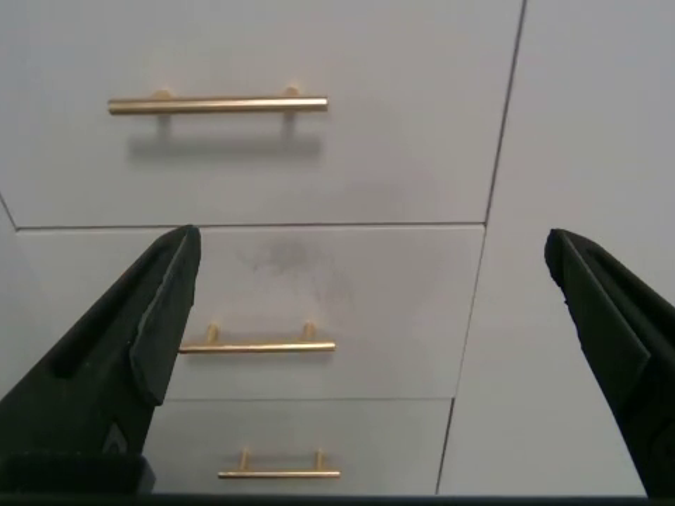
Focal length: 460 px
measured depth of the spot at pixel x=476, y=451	62.5 centimetres
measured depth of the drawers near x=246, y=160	35.7 centimetres
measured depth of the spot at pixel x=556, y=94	32.9 centimetres
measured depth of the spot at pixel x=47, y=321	46.7 centimetres
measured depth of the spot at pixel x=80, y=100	32.8 centimetres
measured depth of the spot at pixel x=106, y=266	41.9 centimetres
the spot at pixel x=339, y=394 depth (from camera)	53.2 centimetres
